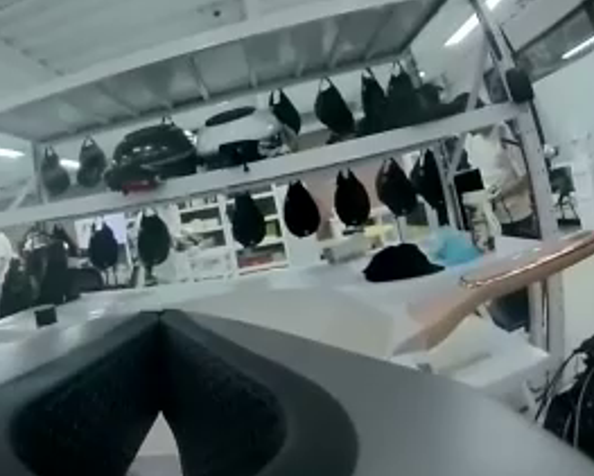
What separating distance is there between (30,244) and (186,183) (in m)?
1.025

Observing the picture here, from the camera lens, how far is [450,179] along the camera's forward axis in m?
1.570

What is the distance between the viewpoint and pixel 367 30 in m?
1.182

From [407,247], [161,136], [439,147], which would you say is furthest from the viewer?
[439,147]

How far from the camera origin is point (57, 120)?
1.182 meters

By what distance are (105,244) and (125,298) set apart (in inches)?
12.48

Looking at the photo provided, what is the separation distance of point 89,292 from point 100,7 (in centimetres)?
190.3

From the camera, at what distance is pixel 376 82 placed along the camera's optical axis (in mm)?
1533

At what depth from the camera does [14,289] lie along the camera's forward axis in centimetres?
129.2

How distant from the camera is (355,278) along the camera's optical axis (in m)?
1.245

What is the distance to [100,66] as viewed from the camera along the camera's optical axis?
86.8 centimetres

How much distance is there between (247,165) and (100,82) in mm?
583

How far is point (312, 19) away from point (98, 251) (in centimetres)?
139.6

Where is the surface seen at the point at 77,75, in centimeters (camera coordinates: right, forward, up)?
(-69.7, 86.6, 51.5)

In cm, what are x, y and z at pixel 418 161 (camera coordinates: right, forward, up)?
(57.2, 161.7, 32.8)

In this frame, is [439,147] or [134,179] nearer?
[134,179]

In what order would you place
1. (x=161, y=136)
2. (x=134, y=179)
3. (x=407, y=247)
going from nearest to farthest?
(x=134, y=179), (x=161, y=136), (x=407, y=247)

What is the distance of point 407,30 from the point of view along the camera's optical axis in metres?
1.270

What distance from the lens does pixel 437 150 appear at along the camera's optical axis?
5.202 ft

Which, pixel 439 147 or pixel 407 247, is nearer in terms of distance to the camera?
pixel 407 247

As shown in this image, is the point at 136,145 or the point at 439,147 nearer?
the point at 136,145

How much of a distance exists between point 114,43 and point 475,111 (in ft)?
8.687

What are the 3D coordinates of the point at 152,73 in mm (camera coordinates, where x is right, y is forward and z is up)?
(-490, 1034, 577)
